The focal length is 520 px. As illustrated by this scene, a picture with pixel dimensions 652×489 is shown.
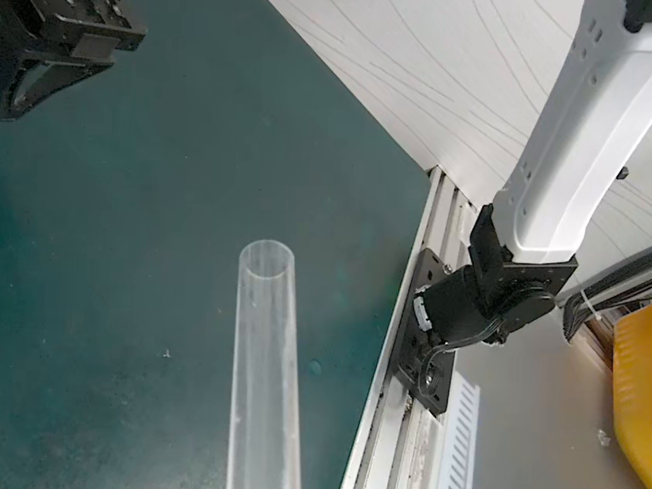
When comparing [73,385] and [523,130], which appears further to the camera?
[523,130]

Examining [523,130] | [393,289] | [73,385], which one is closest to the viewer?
[73,385]

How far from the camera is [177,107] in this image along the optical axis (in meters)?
0.465

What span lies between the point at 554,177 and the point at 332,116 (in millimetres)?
317

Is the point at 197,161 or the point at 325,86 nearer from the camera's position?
the point at 197,161

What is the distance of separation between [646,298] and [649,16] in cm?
59.5

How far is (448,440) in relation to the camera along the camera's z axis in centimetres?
49.0

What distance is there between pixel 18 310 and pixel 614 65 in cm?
37.4

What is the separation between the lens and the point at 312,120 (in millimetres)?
620

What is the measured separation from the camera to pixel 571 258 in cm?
45.8

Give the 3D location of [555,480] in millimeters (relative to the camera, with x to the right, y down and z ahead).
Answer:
(242, 241, 585)

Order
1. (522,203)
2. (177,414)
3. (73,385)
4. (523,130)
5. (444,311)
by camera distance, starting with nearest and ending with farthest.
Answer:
(73,385), (177,414), (522,203), (444,311), (523,130)

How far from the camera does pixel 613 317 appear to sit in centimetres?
88.2

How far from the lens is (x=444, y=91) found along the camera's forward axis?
76.1cm

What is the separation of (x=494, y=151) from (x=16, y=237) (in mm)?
657

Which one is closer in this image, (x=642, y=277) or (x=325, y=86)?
(x=325, y=86)

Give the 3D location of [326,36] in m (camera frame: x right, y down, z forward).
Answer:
(-0.007, -0.270, 0.758)

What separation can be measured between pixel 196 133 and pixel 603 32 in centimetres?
30.5

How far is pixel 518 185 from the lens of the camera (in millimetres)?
437

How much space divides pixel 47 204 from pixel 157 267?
82mm

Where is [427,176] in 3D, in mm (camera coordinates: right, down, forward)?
(135, -88, 772)

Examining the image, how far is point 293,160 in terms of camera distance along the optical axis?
1.817ft

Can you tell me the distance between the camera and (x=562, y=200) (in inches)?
16.21
